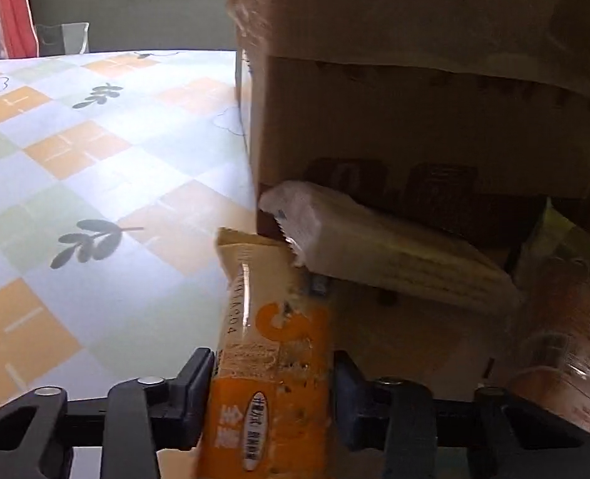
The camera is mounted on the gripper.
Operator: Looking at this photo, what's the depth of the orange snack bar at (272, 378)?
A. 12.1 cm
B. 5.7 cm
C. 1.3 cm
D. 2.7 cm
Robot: A
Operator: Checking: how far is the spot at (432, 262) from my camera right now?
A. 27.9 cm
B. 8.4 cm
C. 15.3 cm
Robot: C
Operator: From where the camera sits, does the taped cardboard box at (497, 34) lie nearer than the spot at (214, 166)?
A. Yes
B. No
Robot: A
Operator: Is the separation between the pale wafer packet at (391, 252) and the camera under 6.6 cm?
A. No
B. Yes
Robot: A
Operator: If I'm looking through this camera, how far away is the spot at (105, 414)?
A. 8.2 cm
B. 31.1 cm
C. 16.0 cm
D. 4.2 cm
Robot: A
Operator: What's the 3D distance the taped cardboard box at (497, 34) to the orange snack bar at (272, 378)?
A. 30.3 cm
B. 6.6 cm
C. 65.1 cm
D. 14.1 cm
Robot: D
